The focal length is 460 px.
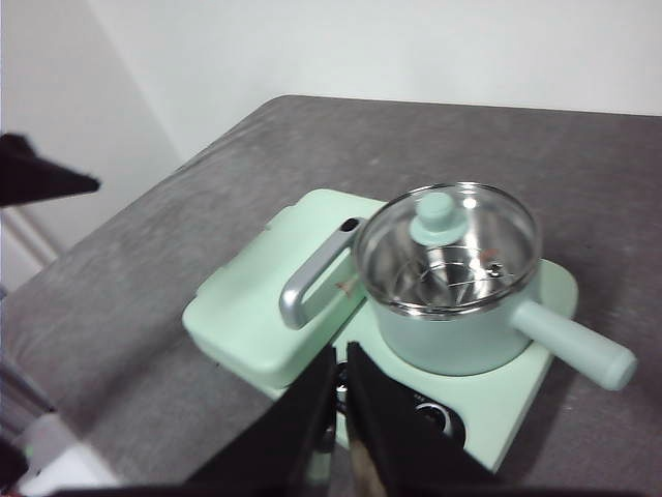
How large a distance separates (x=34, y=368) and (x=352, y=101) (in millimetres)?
734

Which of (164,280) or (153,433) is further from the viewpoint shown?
(164,280)

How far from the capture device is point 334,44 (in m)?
0.93

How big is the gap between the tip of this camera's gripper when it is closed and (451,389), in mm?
303

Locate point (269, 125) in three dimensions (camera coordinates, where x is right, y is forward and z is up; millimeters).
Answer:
(-151, 1013, 263)

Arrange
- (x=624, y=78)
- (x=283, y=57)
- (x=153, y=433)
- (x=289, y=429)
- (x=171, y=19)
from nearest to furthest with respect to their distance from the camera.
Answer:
(x=289, y=429) < (x=153, y=433) < (x=624, y=78) < (x=283, y=57) < (x=171, y=19)

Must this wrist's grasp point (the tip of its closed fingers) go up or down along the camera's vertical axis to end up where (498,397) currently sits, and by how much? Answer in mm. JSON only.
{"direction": "down", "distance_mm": 93}

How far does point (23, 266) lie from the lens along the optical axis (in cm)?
136.3

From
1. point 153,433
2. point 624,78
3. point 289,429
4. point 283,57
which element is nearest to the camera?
point 289,429

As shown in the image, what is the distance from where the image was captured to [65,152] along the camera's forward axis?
1362mm

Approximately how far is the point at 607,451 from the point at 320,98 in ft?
2.84

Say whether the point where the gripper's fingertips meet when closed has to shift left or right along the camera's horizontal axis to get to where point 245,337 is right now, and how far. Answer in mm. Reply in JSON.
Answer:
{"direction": "left", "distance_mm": 94}

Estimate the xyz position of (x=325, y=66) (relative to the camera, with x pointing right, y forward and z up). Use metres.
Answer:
(-0.029, 0.983, 0.379)

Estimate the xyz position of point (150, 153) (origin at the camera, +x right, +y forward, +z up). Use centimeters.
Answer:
(-62.9, 156.0, 31.1)

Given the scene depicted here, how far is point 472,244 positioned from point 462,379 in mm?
116

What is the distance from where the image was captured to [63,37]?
127.1 centimetres

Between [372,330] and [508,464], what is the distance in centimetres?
16.4

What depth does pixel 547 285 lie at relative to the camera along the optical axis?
445 mm

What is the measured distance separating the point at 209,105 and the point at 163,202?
0.55 metres

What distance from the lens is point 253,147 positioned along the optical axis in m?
0.96

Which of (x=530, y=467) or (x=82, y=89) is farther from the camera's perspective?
(x=82, y=89)

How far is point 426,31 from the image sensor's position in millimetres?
799

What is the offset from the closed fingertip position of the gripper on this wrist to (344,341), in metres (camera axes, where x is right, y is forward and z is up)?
(0.005, 0.345, -0.065)

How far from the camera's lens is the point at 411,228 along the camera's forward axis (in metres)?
0.40

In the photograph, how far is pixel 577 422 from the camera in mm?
401

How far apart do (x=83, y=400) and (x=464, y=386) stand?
47.0cm
